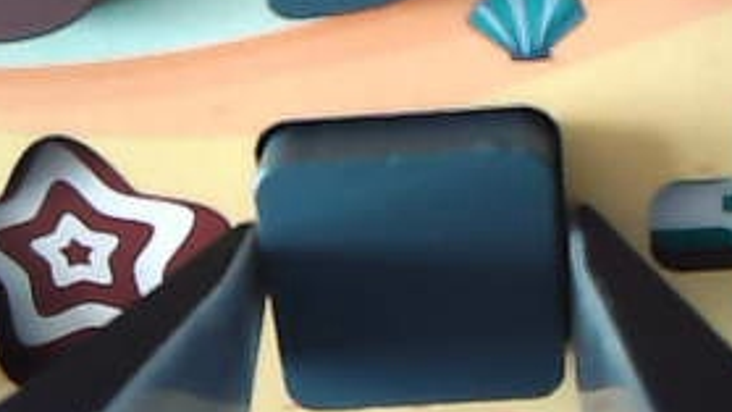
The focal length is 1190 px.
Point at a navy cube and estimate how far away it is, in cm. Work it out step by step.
Pixel: (413, 232)
Edges: (404, 115), (422, 403)
Size in pixels = sqrt((422 - 404)^2 + (403 - 115)^2) = 289 px
Physical size ≈ 3.1 cm
Depth = focal length * physical size / size in pixels = 1190 * 3.1 / 289 = 12.8 cm
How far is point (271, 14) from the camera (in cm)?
13.6
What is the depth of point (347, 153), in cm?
12.3
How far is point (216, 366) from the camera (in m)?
0.096
